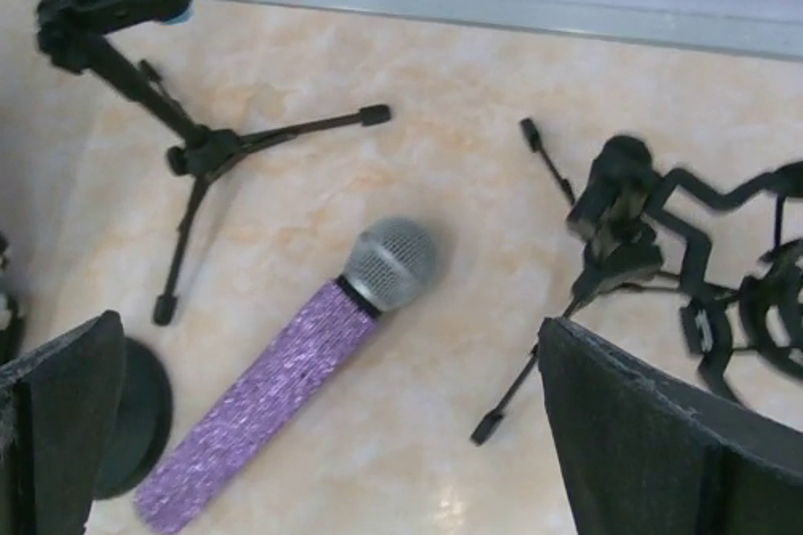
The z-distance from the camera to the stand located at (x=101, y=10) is 324 mm.
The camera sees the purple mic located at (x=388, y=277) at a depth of 394 mm.
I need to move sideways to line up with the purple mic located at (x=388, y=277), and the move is 27 mm right.
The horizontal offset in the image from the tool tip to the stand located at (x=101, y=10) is 112 mm left.
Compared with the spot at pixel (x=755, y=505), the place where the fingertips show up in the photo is higher.
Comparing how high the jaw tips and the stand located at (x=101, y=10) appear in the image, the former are lower.
